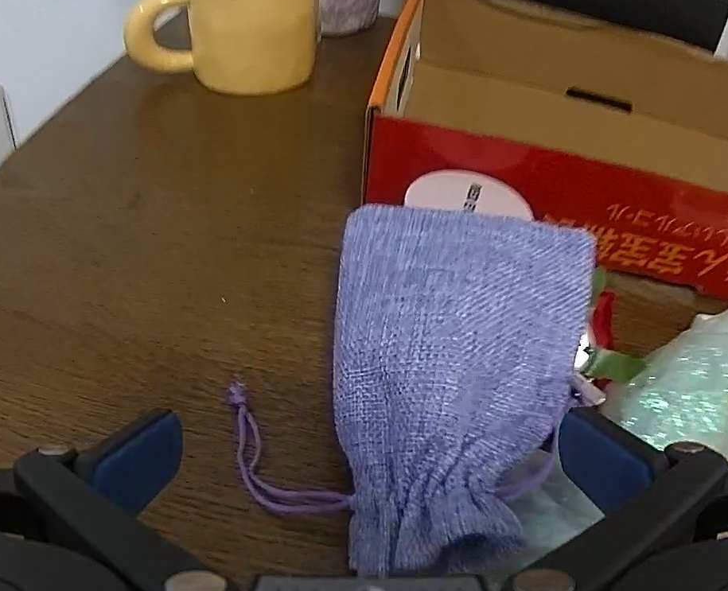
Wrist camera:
For this image, determine the depth of point 588,350. (in centimetres)
21.5 cm
For this image, determine the depth of point 570,571. (in centimetres)
6.4 cm
For this image, determine the depth of point 368,68. (in centimetres)
44.8 cm
For this image, determine the depth of point 284,484. (in centimetres)
20.3 cm
For this image, determine the depth of point 582,319. (in centimetres)
19.9 cm
